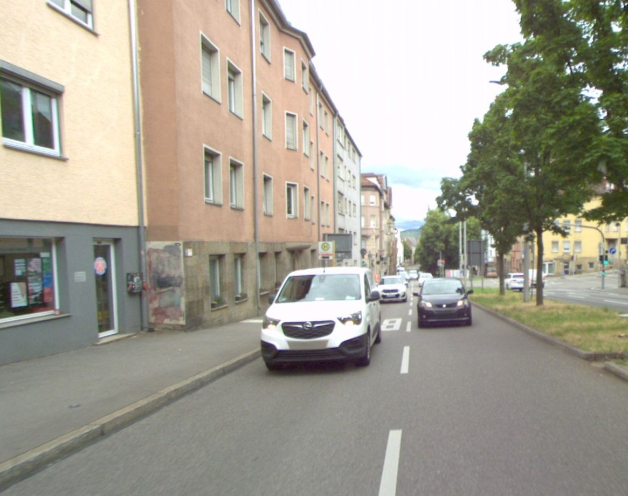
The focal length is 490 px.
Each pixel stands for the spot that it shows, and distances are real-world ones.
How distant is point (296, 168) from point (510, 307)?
1121cm

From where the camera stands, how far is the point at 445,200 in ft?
81.8

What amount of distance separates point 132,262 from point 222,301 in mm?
3125

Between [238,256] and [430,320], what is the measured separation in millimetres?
6914

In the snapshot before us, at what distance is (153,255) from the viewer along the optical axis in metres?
13.3

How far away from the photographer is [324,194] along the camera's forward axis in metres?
31.9

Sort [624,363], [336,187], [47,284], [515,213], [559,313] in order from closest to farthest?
[624,363] < [47,284] < [559,313] < [515,213] < [336,187]

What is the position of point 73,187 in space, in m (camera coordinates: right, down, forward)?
(-4.42, -1.11, 11.25)

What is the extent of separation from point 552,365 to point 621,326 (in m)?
4.73

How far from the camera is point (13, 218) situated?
390 inches

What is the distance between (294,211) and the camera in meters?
23.1

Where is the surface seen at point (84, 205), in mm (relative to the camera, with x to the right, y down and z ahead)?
(-4326, -787, 11469)

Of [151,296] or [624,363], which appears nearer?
[624,363]

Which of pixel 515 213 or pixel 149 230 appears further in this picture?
pixel 515 213

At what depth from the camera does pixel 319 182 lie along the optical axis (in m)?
30.1

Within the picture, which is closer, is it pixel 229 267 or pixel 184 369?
pixel 184 369

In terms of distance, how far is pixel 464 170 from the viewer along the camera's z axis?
27.2m

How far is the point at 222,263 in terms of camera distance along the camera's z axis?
15.8 metres

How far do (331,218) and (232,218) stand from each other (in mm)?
17936

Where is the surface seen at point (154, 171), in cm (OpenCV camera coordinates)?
(-352, -178, 1326)

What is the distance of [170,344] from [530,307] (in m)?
12.4

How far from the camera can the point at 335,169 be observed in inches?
1408

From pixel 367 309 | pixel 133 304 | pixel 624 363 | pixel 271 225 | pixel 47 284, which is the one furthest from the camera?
pixel 271 225
